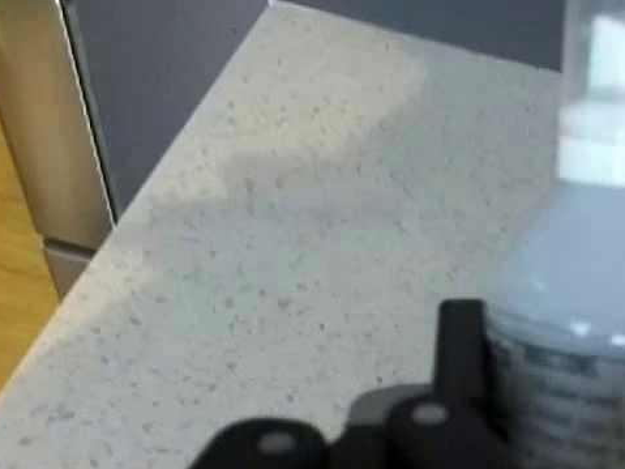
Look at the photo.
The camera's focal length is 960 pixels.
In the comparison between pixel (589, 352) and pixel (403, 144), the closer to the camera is pixel (589, 352).
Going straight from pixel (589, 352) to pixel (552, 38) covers 34 cm.
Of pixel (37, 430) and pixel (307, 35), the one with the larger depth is pixel (307, 35).
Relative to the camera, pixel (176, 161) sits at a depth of 41 cm.
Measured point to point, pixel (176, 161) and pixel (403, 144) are 10 cm apart.
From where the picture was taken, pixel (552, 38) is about 44 cm away.
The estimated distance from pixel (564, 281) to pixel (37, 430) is 24 cm.
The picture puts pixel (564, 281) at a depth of 13 cm.
